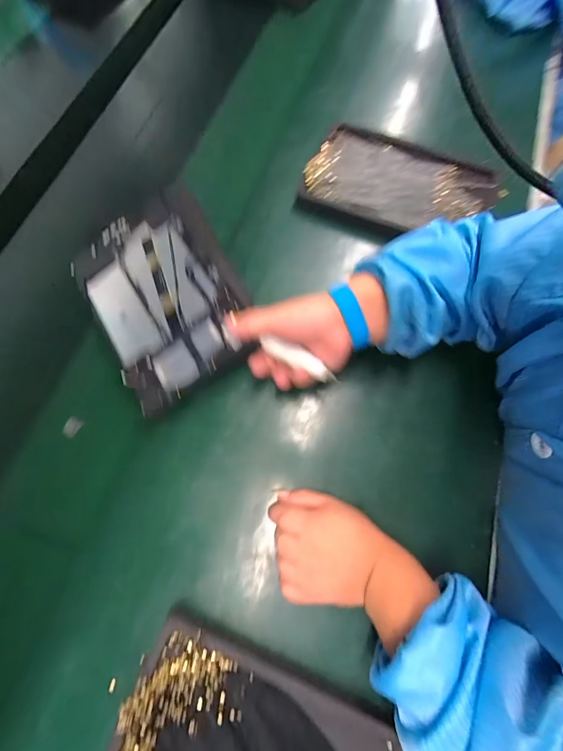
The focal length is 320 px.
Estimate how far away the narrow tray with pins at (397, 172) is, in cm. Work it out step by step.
Endpoints: (320, 146), (494, 205)
Physical size ≈ 25.0 cm
Size in the image = √((494 - 320)² + (205 - 146)²) = 184 px
Depth = focal length × physical size / size in the image = 320 × 25.0 / 184 = 43.5 cm
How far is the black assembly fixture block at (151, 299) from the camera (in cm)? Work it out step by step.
Endpoints: (118, 217), (206, 377)
Physical size ≈ 21.0 cm
Size in the image = √((206 - 118)² + (377 - 217)²) = 183 px
Depth = focal length × physical size / size in the image = 320 × 21.0 / 183 = 36.7 cm
